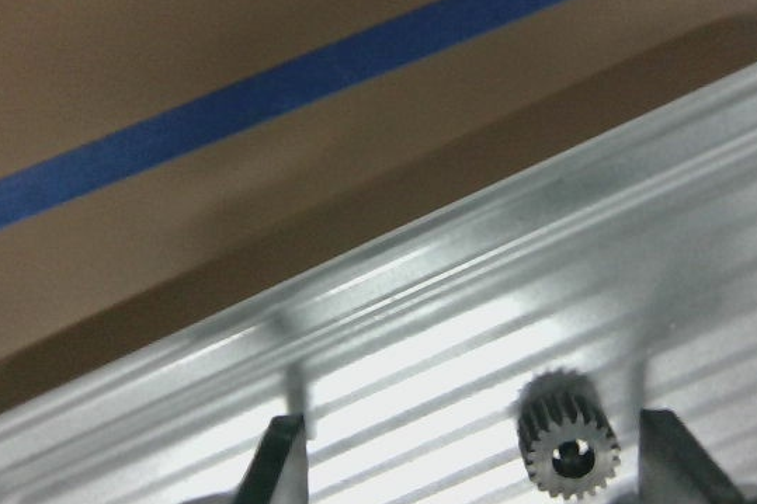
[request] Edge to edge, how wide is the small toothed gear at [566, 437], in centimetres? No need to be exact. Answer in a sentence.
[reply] I'd say 2cm.
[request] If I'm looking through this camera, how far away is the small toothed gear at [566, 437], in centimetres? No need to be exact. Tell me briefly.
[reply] About 15cm from the camera.
